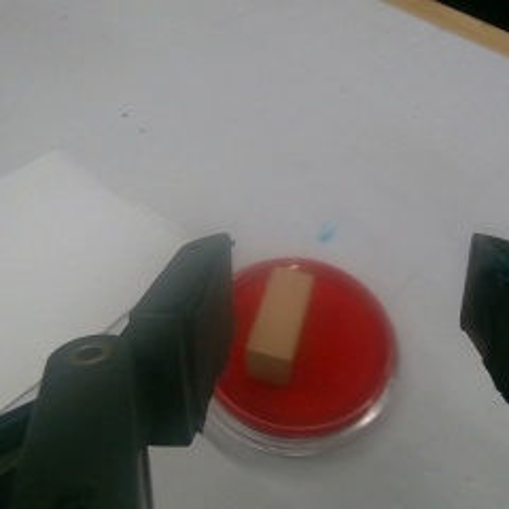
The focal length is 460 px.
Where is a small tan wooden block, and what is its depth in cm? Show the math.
Location: (272, 348)
Endpoints: (264, 379), (290, 270)
Apparent size = √((290 - 264)² + (379 - 270)²) = 112 px
Physical size ≈ 3.9 cm
Distance from the camera = focal length × physical size / apparent size = 460 × 3.9 / 112 = 16.0 cm
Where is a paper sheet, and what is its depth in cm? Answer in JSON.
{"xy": [9, 276], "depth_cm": 19.3}
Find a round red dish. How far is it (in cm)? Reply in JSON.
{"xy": [342, 370], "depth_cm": 17.1}
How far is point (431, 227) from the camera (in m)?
0.245
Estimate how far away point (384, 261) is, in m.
0.226
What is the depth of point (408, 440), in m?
0.172
